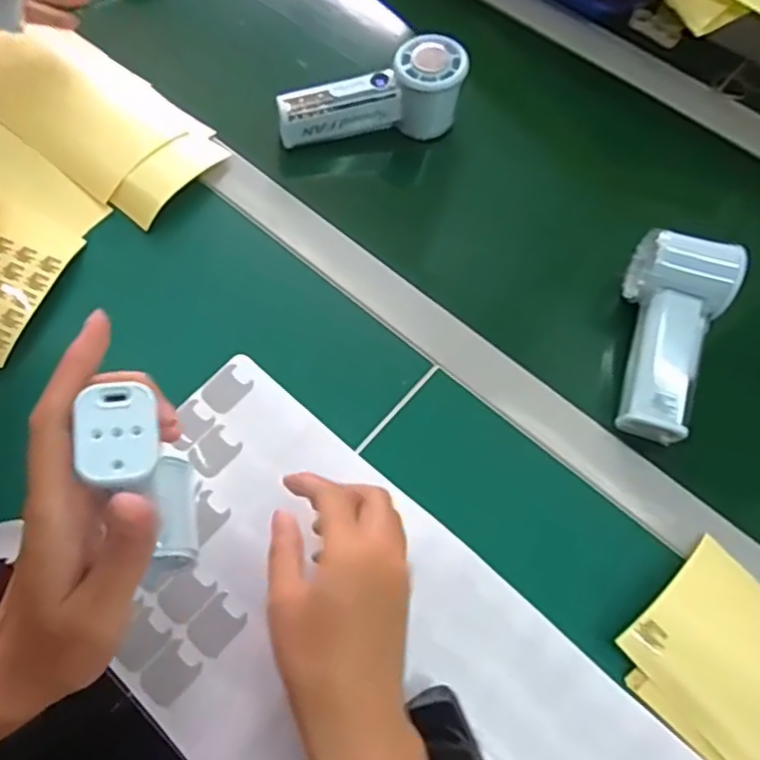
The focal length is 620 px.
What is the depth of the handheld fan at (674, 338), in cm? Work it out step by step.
Endpoints: (698, 237), (632, 435)
Physical size ~ 14.4 cm
Size in pixels = sqrt((698 - 632)**2 + (435 - 237)**2) = 209 px
Distance = focal length * physical size / size in pixels = 620 * 14.4 / 209 = 42.7 cm
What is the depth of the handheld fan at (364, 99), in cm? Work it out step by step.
Endpoints: (276, 97), (462, 86)
Physical size ~ 15.6 cm
Size in pixels = sqrt((462 - 276)**2 + (97 - 86)**2) = 186 px
Distance = focal length * physical size / size in pixels = 620 * 15.6 / 186 = 52.0 cm
